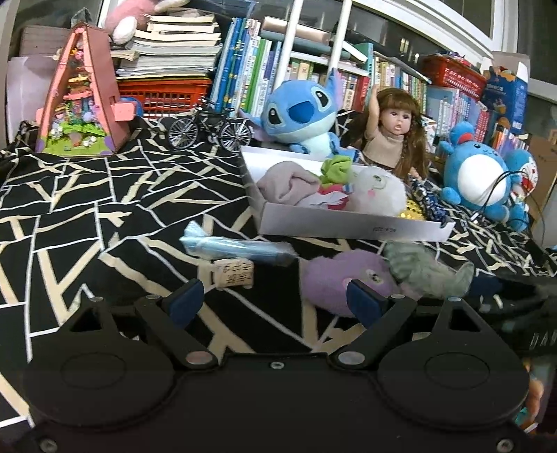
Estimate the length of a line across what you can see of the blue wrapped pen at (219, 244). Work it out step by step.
True size ≈ 9.0 cm
Edges: (181, 236), (291, 261)
Size in the image = √((291 - 181)² + (261 - 236)²) = 113 px
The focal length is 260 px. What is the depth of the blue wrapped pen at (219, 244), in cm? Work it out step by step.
Distance from the camera = focal length × true size / size in the image = 260 × 9.0 / 113 = 20.7 cm
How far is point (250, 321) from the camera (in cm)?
16.8
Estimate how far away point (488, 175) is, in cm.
48.0
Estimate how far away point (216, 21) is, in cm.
44.9
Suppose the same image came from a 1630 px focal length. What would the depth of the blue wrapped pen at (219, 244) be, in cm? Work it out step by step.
Distance from the camera = focal length × true size / size in the image = 1630 × 9.0 / 113 = 129.8 cm
